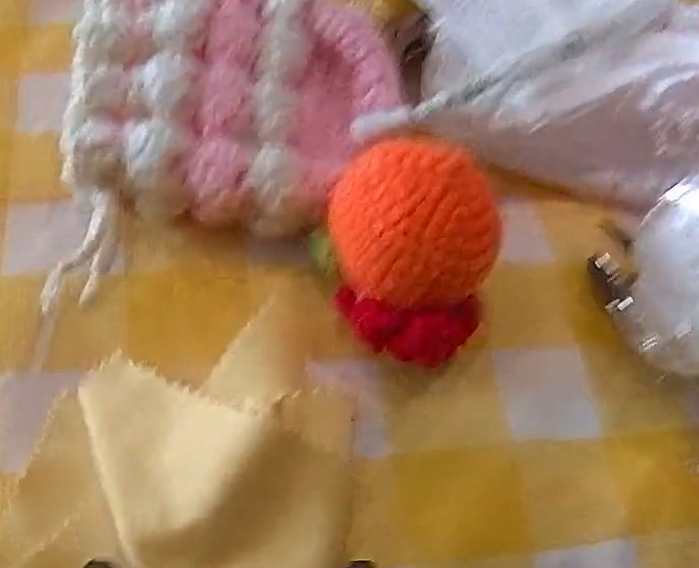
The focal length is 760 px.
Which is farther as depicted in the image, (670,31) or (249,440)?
(670,31)

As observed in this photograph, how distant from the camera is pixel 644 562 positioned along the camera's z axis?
183 millimetres

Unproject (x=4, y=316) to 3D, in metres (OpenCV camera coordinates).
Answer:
(-0.089, 0.007, 0.185)

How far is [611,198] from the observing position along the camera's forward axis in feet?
0.814

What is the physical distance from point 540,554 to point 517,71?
0.132 m

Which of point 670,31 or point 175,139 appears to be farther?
point 670,31

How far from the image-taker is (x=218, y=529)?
0.517 ft

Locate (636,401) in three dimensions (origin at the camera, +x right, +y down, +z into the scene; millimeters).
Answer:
(84, 31, 210)

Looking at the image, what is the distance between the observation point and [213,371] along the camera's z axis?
0.613ft

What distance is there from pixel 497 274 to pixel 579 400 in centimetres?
4.4

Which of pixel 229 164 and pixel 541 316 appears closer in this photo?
pixel 229 164

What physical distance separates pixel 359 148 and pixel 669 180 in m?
0.104

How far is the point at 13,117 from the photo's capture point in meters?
0.223

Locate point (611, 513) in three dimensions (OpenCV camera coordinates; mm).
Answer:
(71, 58, 189)

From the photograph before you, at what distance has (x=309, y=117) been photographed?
20.9 centimetres

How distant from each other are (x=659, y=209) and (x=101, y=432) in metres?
0.156

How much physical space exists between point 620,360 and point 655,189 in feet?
0.203

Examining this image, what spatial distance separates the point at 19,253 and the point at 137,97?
0.054m

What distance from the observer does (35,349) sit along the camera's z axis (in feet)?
0.596

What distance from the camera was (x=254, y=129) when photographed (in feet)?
0.646

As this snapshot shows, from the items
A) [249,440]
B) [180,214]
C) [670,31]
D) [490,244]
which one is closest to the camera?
[249,440]

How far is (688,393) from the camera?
0.708 feet

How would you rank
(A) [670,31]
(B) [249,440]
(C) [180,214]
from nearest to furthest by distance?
1. (B) [249,440]
2. (C) [180,214]
3. (A) [670,31]
